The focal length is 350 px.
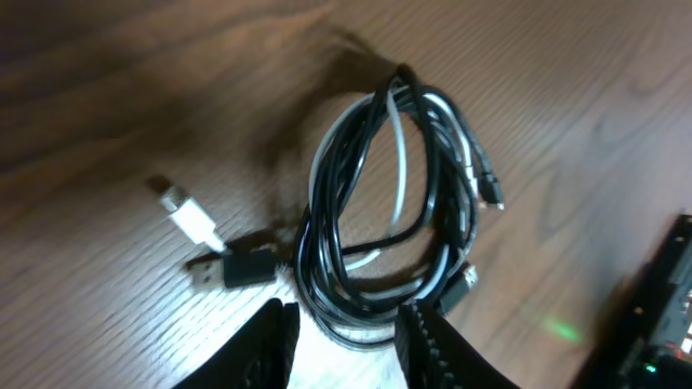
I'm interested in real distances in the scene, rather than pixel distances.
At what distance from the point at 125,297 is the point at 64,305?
19 millimetres

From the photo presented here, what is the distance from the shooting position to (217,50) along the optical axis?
14.1 centimetres

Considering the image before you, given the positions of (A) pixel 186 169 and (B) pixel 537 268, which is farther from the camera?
(B) pixel 537 268

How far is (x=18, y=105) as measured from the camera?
0.113 metres

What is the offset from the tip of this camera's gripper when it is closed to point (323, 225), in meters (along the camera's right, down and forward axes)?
(-0.009, -0.021, 0.050)

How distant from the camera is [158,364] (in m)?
0.143

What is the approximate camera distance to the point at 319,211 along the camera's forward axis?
0.143 meters

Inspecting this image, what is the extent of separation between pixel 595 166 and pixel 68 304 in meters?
0.366

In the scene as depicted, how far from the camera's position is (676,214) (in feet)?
1.333

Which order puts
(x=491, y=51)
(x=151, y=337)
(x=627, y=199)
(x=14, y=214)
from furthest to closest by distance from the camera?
(x=627, y=199) > (x=491, y=51) > (x=151, y=337) > (x=14, y=214)

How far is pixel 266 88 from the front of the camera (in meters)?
0.153

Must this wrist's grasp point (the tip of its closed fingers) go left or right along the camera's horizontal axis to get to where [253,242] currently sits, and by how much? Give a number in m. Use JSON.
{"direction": "left", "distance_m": 0.042}

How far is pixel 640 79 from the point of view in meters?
0.325

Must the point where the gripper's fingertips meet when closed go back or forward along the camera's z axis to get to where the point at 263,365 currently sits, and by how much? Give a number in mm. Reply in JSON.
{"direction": "back", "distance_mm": 22}

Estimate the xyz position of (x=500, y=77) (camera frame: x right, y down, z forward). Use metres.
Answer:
(0.099, -0.077, 0.228)

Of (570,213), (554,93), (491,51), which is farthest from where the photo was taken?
(570,213)

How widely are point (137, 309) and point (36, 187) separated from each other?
0.185 ft

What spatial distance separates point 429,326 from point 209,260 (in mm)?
106

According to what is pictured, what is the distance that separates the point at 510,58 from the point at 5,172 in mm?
262

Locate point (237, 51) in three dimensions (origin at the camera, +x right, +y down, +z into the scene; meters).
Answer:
(-0.046, -0.060, 0.145)

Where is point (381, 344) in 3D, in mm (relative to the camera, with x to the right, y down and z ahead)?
(18, 82, 193)

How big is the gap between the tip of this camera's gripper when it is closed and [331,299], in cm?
6.7

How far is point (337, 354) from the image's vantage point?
188mm

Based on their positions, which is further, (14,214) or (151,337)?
(151,337)

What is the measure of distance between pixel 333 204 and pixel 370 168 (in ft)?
0.164

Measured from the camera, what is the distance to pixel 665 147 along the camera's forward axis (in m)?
0.370
